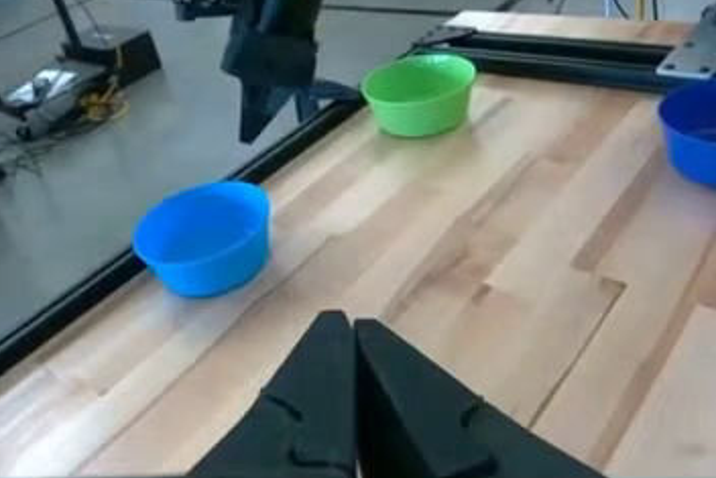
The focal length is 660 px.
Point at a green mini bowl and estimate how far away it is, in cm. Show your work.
Pixel: (430, 104)
Edges: (365, 96), (468, 96)
Span in pixels = 468 - 365 = 103 px
True span ≈ 11.1 cm
Depth = focal length * true span / span in pixels = 660 * 11.1 / 103 = 71.1 cm
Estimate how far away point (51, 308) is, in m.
0.552
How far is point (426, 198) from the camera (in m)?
0.590
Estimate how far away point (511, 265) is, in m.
0.493
